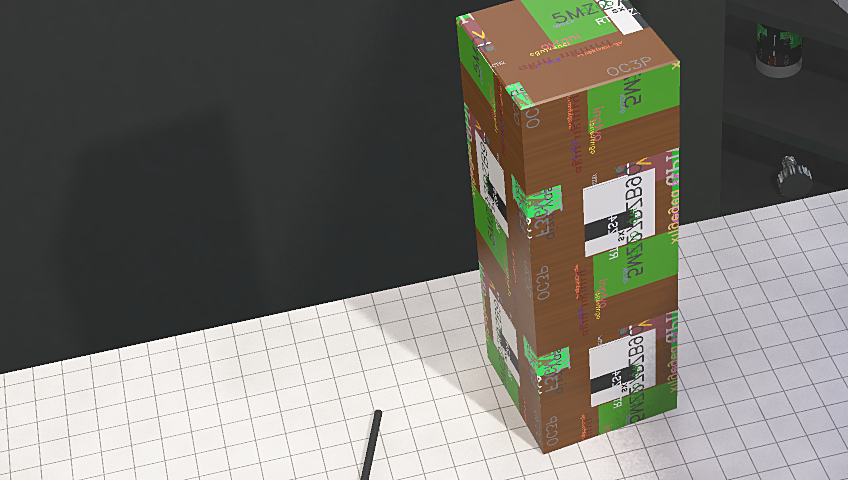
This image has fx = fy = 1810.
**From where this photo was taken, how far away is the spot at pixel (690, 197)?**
138.1 cm.

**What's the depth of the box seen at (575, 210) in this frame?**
74.2 cm.

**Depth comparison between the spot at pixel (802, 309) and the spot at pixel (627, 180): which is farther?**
The spot at pixel (802, 309).

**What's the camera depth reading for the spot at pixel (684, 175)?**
136.5 cm.

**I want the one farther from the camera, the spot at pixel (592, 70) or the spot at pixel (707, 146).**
The spot at pixel (707, 146).

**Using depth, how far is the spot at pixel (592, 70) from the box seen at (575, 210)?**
6.3 cm.

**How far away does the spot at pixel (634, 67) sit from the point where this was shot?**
71.0 cm.

